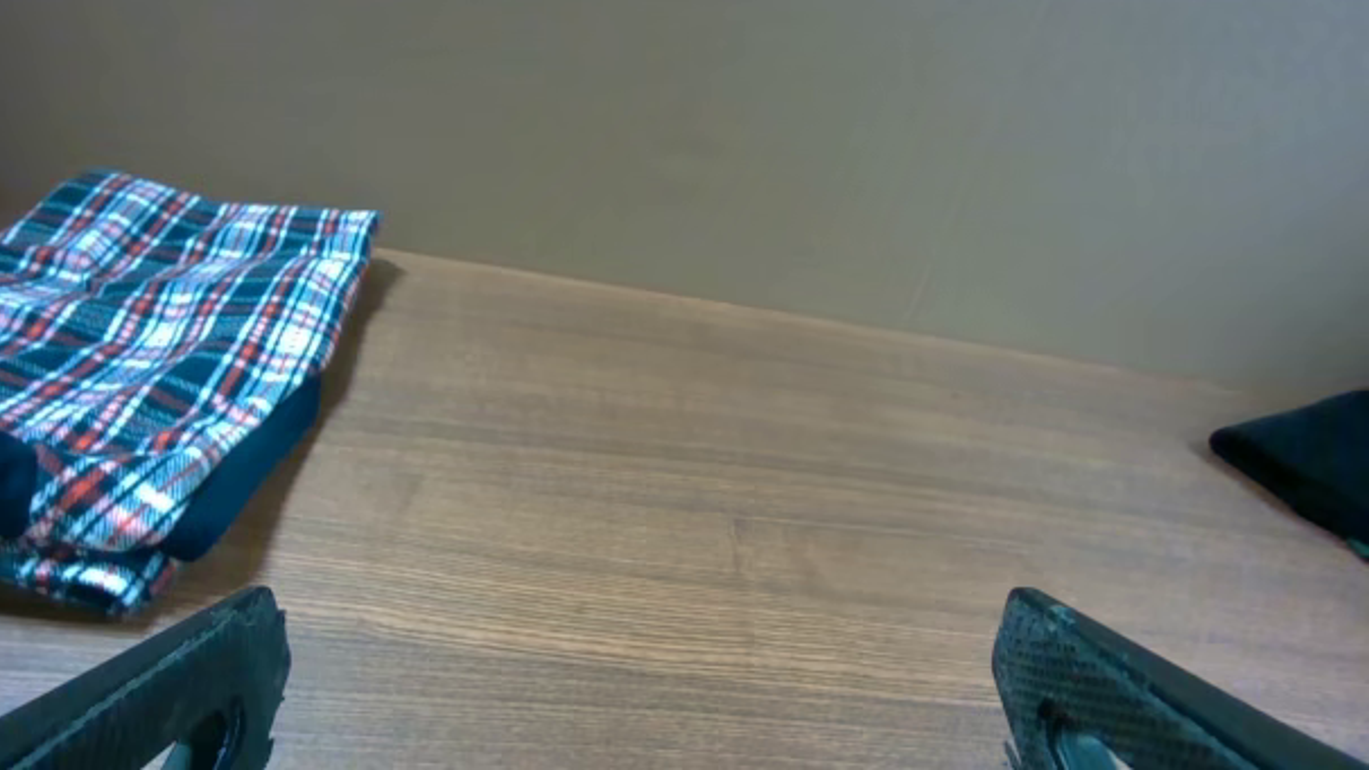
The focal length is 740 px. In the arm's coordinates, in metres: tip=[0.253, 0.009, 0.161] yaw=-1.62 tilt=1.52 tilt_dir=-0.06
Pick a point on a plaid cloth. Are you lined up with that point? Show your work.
Plaid cloth: pixel (132, 326)
Where the gripper would land, going straight down: below the image
Error right in the image ≈ -0.263 m
Error up in the image ≈ 0.293 m
Image right, in the arm's axes = (cos(yaw), sin(yaw)) = (cos(-1.62), sin(-1.62)) = (-0.049, -0.999)
Image up, in the arm's axes = (-sin(yaw), cos(yaw)) = (0.999, -0.049)
Move = error right × image right + error up × image up = -0.263 × (-0.049, -0.999) + 0.293 × (0.999, -0.049) = (0.306, 0.248) m
Target = tip + move = (0.253, 0.009) + (0.306, 0.248) = (0.559, 0.257) m
Distance to move = √(0.306² + 0.248²) = 0.394 m
Lined up (within 0.02 m)? 0.394 ≥ 0.02, so no
